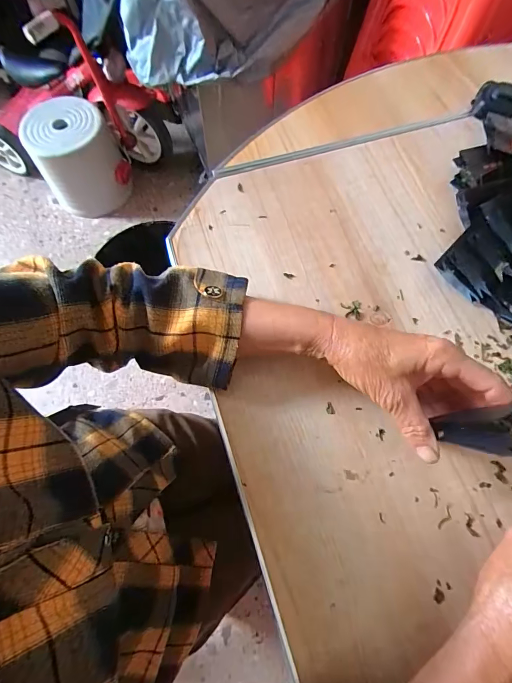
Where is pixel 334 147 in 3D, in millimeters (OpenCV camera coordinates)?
(96, -237, 432)

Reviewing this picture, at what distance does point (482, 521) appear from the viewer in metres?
0.287

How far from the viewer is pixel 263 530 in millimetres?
286

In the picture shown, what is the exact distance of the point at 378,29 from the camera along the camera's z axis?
0.865 metres

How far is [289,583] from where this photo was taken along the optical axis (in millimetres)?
274

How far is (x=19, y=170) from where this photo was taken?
4.438ft

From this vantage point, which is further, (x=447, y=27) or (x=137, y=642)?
(x=447, y=27)

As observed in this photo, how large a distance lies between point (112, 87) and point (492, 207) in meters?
1.223

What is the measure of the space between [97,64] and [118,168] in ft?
1.016

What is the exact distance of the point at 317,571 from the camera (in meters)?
0.276

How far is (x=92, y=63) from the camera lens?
106.3 cm

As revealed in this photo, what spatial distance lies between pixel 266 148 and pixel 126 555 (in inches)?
19.52

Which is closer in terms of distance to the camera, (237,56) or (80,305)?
(80,305)

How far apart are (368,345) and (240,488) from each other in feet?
0.521

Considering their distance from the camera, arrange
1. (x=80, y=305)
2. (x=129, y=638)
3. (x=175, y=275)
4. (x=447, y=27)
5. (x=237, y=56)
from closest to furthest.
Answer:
(x=80, y=305), (x=175, y=275), (x=129, y=638), (x=447, y=27), (x=237, y=56)

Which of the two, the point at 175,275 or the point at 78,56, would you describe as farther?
the point at 78,56

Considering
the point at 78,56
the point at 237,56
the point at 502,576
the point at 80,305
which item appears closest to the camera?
the point at 502,576

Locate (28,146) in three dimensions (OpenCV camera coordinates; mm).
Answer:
(-717, -615, 1117)

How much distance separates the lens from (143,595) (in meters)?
0.357

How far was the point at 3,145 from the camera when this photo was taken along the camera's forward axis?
124.7 centimetres

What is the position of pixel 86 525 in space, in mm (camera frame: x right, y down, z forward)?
(-126, 137, 264)

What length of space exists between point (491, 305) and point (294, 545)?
0.936 feet

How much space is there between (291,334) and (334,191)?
8.67 inches
